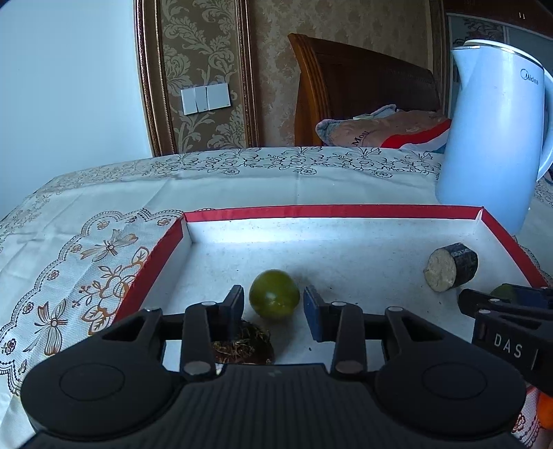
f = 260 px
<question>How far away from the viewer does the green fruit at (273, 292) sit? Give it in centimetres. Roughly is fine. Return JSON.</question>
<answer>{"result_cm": 15}</answer>
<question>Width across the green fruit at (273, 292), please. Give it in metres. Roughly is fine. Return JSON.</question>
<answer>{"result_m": 0.03}</answer>
